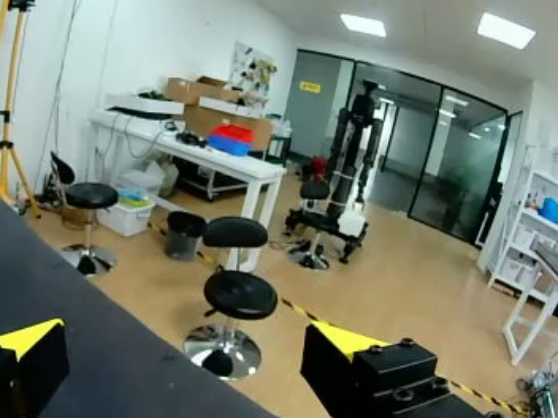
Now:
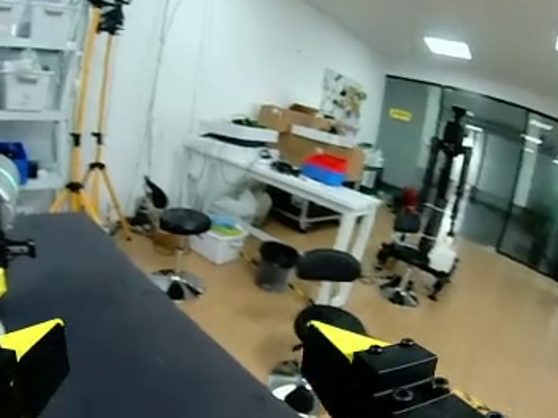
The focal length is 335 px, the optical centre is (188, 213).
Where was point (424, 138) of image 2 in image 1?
[333, 109]
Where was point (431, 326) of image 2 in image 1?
[344, 289]
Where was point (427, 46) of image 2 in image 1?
[343, 23]
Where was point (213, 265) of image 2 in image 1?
[122, 237]
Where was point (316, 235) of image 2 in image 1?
[222, 203]
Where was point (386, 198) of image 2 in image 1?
[293, 167]
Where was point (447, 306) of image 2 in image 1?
[359, 268]
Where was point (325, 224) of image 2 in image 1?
[232, 192]
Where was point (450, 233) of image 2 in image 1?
[359, 199]
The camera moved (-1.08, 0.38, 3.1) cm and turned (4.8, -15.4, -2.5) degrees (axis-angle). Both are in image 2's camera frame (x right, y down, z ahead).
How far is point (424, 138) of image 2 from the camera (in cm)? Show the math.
Same point in image 1: (333, 109)
Lens distortion: too large to triangulate
Estimated depth ≈ 433.1 cm
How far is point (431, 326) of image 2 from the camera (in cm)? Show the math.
Same point in image 1: (344, 289)
Lens distortion: too large to triangulate
Estimated depth ≈ 177.0 cm
